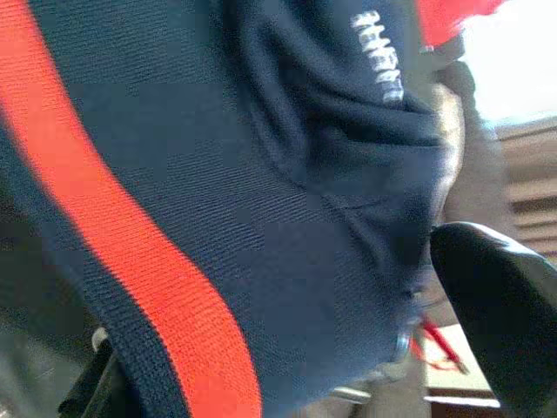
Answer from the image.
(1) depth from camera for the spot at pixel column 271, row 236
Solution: Somewhere near 0.082 m.
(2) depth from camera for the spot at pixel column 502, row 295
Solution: Somewhere near 0.072 m.
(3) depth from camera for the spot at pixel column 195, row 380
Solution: Somewhere near 0.065 m.
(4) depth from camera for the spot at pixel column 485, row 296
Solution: Somewhere near 0.077 m.
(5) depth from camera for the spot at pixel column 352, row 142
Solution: Somewhere near 0.093 m.
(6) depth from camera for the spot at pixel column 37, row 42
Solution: Somewhere near 0.071 m.
